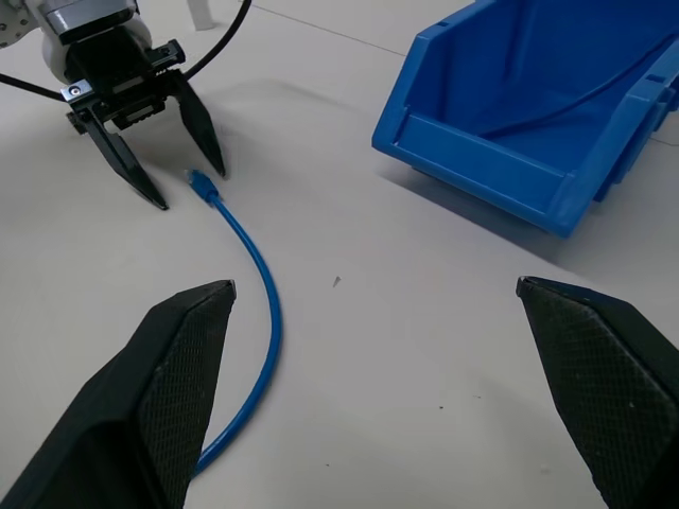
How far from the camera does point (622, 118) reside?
0.603 feet

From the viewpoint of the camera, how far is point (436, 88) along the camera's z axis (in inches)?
9.72

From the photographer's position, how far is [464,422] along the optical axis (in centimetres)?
16.9

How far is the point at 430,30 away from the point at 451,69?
0.090 feet

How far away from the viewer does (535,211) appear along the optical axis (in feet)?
0.65

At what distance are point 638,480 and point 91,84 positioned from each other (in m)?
0.29

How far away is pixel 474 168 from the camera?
8.45 inches

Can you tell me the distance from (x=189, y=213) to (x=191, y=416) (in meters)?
0.21

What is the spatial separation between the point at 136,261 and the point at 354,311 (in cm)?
13.3

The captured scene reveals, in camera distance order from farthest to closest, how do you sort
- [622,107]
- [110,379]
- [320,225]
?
[320,225], [622,107], [110,379]

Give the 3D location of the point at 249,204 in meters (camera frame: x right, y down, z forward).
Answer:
(-0.054, -0.032, 0.267)

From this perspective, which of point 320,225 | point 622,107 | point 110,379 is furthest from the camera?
point 320,225

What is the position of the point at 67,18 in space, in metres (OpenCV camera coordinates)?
(-0.151, -0.133, 0.233)

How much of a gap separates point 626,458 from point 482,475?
0.352ft

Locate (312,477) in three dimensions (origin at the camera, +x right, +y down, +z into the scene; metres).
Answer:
(-0.009, 0.087, 0.163)

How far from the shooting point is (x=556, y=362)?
85mm

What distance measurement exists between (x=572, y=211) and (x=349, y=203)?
0.12 m

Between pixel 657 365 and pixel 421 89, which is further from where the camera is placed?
pixel 421 89

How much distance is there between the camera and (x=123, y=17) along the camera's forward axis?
0.737 feet

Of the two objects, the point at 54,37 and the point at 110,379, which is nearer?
the point at 110,379

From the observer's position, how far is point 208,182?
279 mm

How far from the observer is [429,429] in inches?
6.68
